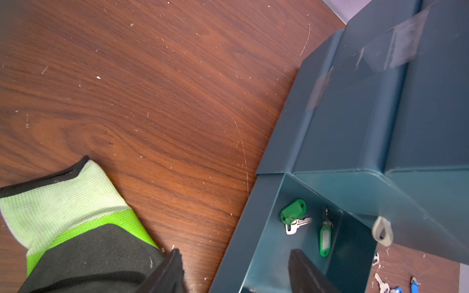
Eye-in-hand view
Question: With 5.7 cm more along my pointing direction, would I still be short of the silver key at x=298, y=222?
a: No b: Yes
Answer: b

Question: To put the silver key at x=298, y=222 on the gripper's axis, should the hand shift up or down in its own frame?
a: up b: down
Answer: b

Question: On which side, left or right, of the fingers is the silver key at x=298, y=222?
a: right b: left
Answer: a

